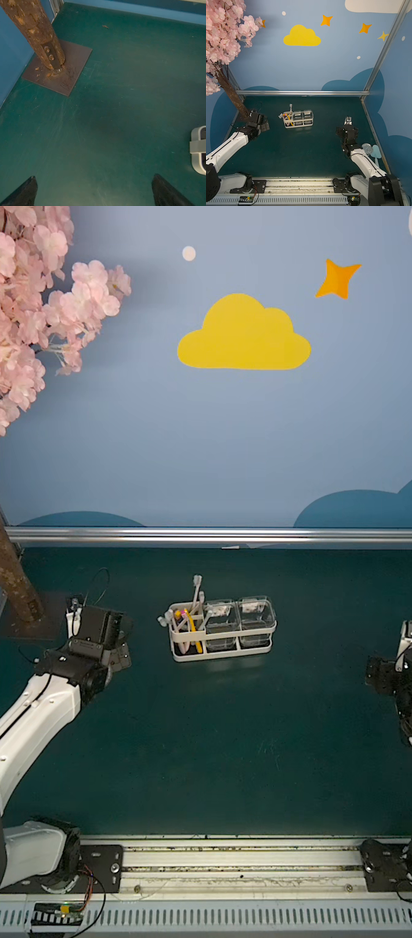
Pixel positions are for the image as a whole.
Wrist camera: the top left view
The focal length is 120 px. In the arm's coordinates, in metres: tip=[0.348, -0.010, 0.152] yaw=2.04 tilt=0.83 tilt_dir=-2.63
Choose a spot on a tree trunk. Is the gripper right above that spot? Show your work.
Tree trunk: at (38, 26)
Where the gripper would land: (97, 166)
Error right in the picture ≈ -0.092 m
Error up in the picture ≈ 0.207 m
Picture right, in the arm's axes = (cos(yaw), sin(yaw)) = (cos(2.04), sin(2.04)) = (-0.452, 0.892)
Picture up, in the arm's axes = (-sin(yaw), cos(yaw)) = (-0.892, -0.452)
Move = error right * picture right + error up * picture up = -0.092 * (-0.452, 0.892) + 0.207 * (-0.892, -0.452) = (-0.143, -0.176) m
Target = tip + move = (0.348, -0.010) + (-0.143, -0.176) = (0.205, -0.186) m
Length of the move = sqrt((-0.143)^2 + (-0.176)^2) = 0.227 m
Lined up (within 0.02 m)? 0.227 >= 0.02, so no
